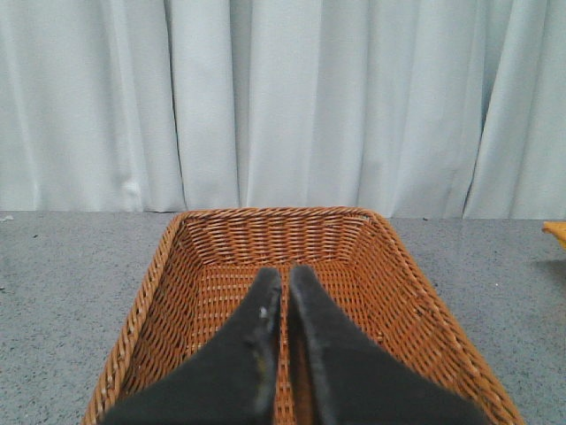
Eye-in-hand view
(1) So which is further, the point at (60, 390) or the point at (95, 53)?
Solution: point at (95, 53)
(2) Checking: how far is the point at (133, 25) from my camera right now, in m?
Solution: 0.553
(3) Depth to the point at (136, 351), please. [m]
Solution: 0.297
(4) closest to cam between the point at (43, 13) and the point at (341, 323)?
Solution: point at (341, 323)
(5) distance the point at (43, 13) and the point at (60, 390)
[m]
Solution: 0.457
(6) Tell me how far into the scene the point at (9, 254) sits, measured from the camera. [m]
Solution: 0.536
